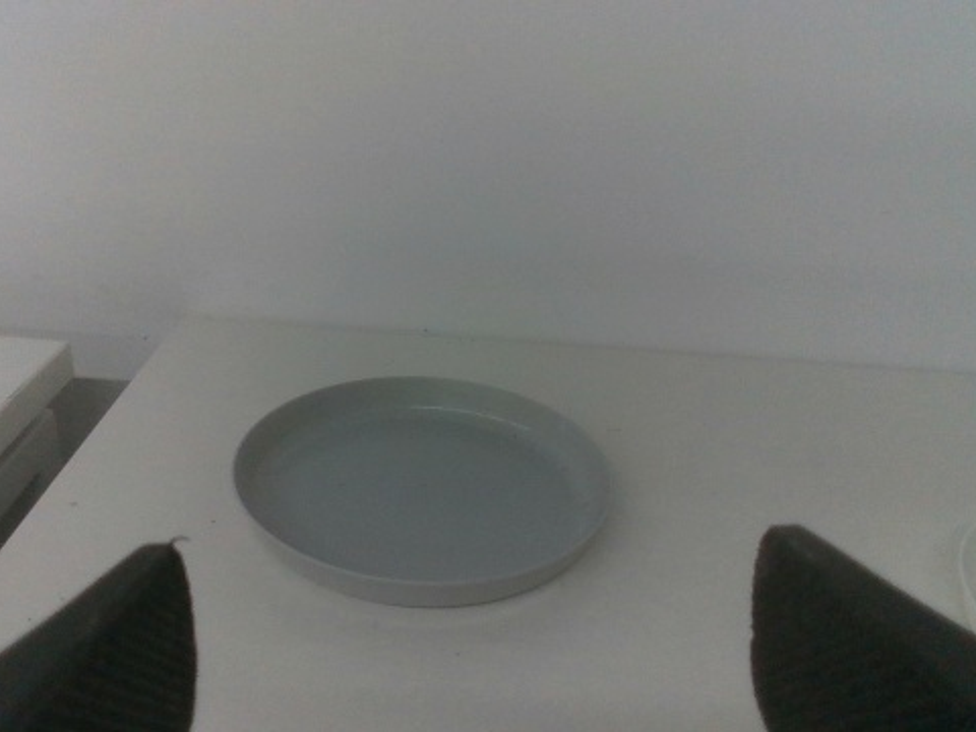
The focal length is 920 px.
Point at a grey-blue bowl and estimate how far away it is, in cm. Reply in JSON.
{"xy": [417, 489], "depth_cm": 46.2}
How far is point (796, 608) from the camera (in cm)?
10.6
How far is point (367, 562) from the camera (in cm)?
40.9
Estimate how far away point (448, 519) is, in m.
0.440
